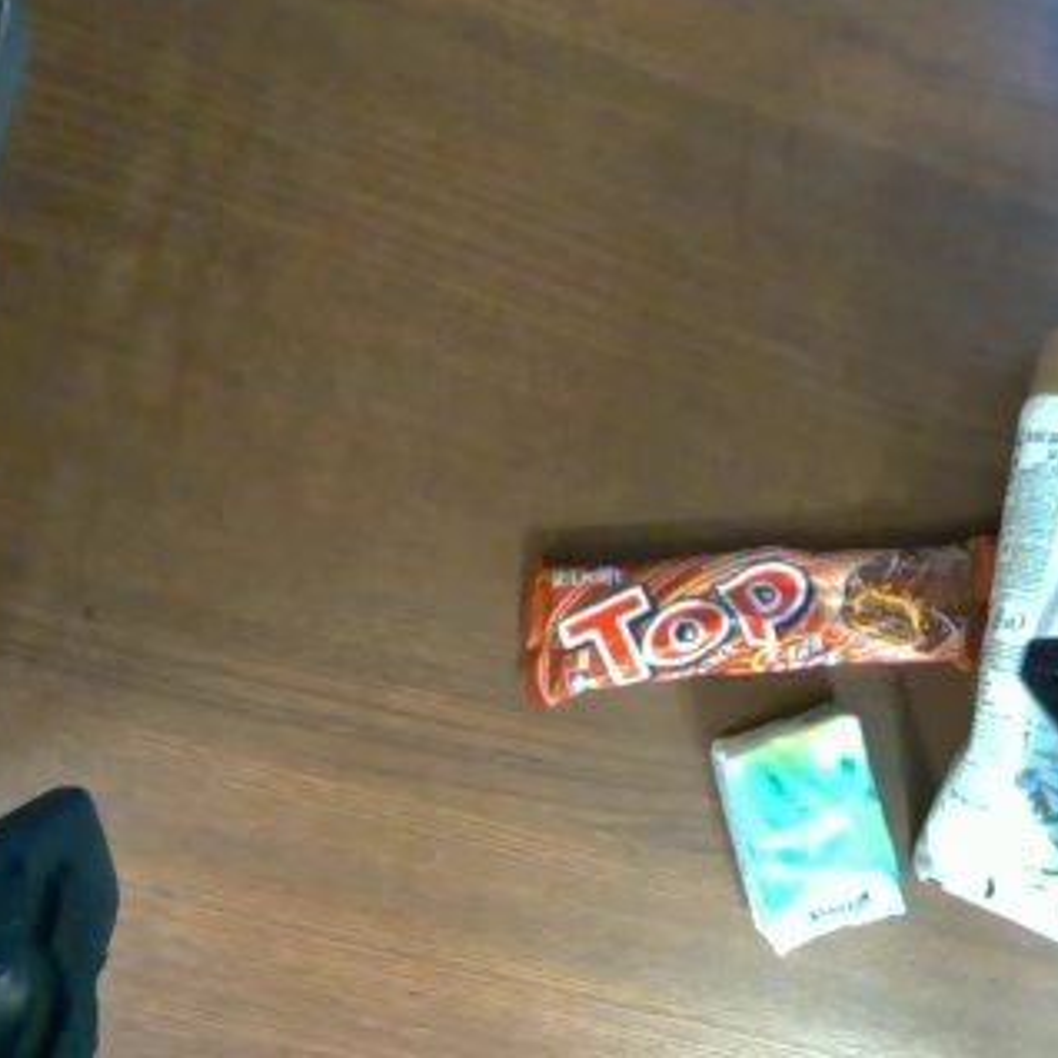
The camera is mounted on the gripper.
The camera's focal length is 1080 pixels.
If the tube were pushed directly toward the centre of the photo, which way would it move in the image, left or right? Left
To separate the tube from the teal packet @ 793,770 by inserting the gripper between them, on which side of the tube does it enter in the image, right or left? Left
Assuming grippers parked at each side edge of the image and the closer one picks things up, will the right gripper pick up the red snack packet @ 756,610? Yes
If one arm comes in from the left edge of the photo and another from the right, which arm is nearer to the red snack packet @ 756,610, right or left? Right
